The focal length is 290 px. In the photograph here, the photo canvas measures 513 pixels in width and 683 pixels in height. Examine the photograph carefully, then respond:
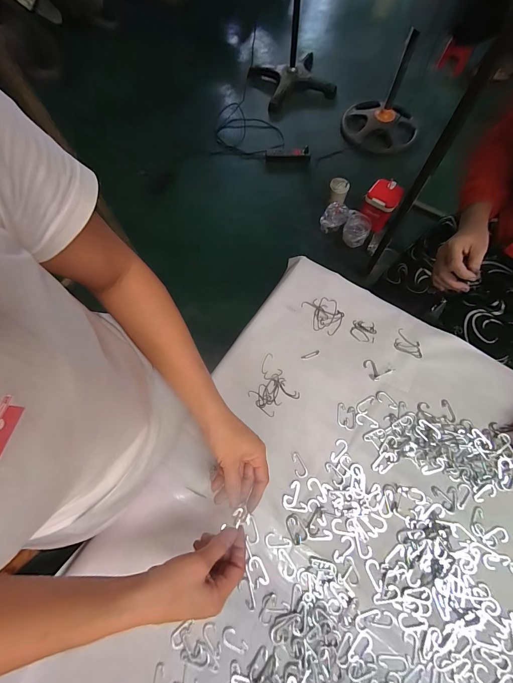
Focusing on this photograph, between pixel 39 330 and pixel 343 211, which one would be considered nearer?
pixel 39 330

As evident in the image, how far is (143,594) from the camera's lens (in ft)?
0.882

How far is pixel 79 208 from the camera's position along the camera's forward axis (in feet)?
0.676

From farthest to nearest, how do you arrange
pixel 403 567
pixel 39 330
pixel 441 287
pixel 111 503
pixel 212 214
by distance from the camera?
pixel 212 214 > pixel 441 287 > pixel 403 567 > pixel 111 503 > pixel 39 330

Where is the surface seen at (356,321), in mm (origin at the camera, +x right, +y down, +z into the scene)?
(180, -36, 524)

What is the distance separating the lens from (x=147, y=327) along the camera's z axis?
330 mm

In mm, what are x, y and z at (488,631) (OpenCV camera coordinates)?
(296, 370, 369)

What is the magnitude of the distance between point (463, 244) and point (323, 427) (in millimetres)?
379

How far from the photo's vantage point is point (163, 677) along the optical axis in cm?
36.0

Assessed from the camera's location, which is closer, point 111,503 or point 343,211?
point 111,503

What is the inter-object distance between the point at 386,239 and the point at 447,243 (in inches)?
34.39

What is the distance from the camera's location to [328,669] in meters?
0.359

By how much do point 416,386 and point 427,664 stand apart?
0.353m

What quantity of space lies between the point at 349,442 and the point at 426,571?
18.6 cm

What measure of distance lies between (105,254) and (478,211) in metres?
0.607

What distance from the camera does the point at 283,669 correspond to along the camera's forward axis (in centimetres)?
36.0

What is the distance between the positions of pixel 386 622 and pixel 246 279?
1770 millimetres

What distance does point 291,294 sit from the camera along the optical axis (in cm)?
53.3

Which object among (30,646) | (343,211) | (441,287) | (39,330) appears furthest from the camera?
(343,211)

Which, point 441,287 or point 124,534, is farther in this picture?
point 441,287

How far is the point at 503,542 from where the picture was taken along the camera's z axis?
402 mm

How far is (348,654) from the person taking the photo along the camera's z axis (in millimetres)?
365

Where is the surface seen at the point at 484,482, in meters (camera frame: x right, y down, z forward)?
(0.338, 0.210, 0.429)
